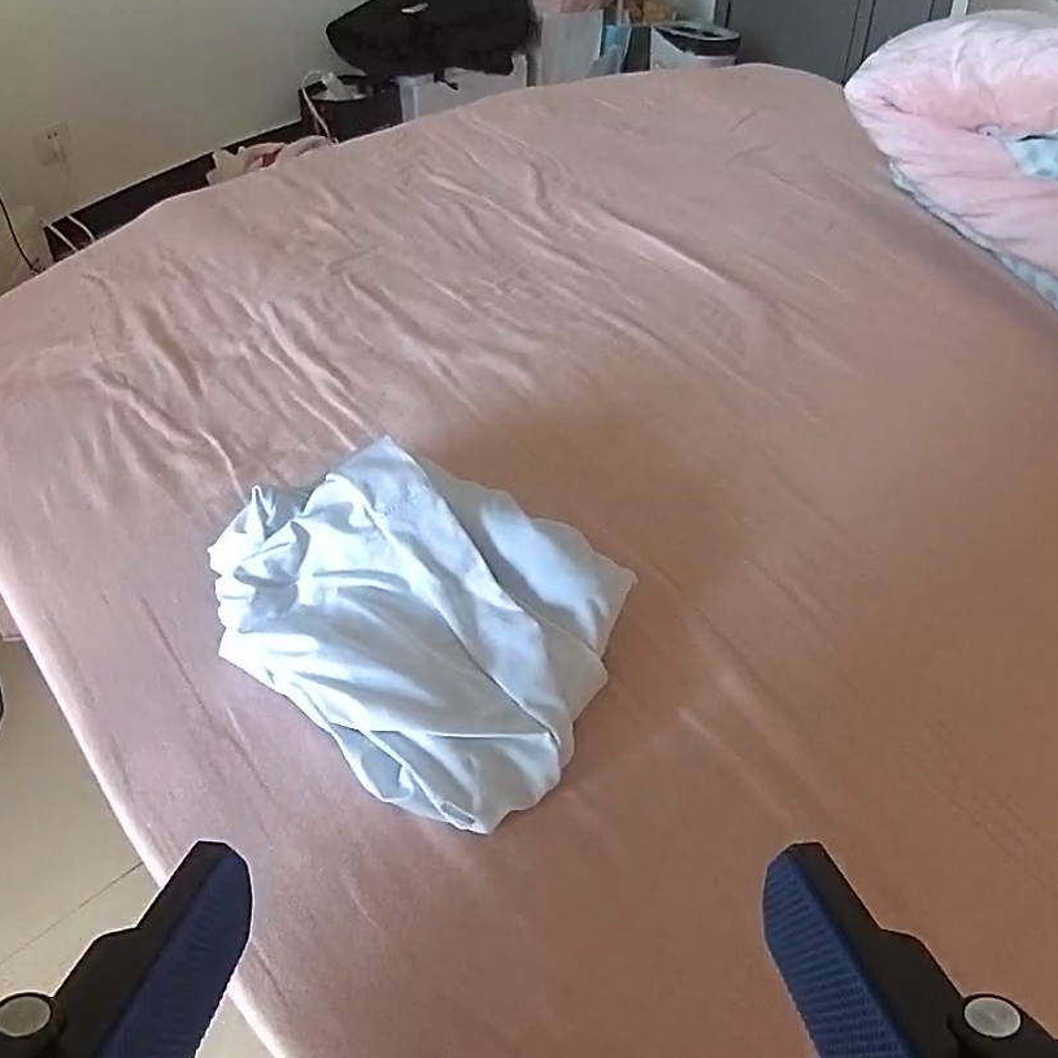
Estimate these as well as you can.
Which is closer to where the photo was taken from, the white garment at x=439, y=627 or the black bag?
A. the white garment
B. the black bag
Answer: A
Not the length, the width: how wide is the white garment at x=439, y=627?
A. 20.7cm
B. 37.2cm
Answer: A
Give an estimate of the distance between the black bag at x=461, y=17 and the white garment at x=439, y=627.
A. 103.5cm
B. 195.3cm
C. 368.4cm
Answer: B
